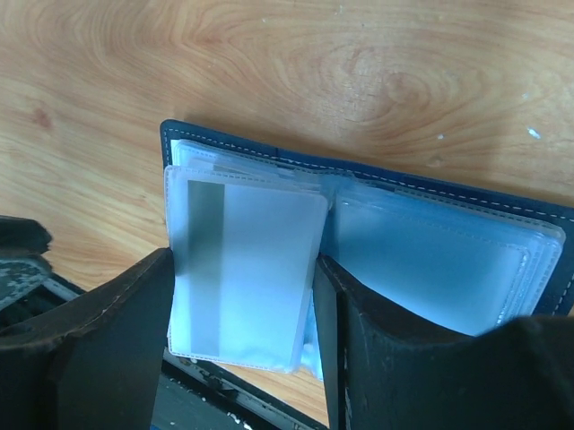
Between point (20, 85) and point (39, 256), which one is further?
point (20, 85)

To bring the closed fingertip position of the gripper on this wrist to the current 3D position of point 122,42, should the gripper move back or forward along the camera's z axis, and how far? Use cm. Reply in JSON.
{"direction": "forward", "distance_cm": 2.1}

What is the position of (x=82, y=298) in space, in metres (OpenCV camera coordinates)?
(-0.052, 0.021, 0.094)

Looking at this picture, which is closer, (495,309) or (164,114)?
(495,309)

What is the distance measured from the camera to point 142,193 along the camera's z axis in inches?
7.79

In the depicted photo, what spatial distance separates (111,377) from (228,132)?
10.8 cm

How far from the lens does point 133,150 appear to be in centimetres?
19.0

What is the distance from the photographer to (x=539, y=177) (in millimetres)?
120

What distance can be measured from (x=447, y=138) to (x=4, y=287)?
0.16 metres

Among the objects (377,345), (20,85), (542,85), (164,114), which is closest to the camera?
(377,345)

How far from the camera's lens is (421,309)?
0.446 feet

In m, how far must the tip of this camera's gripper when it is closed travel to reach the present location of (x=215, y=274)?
0.01

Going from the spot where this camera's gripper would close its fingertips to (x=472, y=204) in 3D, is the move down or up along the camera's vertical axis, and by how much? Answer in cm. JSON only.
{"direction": "up", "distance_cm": 2.0}

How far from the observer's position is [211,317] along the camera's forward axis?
0.16 m

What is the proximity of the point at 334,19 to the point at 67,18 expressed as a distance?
136 mm

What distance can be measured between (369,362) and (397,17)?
4.03 inches

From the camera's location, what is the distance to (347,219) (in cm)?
13.2

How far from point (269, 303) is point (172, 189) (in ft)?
0.19

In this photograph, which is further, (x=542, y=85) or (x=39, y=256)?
(x=39, y=256)

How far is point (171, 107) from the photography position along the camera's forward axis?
0.559ft

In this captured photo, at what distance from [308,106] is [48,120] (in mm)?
161

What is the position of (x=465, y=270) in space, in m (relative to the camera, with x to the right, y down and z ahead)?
(0.055, 0.017, 0.124)

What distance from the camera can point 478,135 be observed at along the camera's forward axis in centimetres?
12.3

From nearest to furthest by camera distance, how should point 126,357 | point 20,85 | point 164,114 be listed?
1. point 126,357
2. point 164,114
3. point 20,85

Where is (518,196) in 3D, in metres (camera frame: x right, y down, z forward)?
(0.070, -0.006, 0.121)

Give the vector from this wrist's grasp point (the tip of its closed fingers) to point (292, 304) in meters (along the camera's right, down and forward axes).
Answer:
(0.019, 0.017, 0.001)

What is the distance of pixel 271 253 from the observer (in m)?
0.14
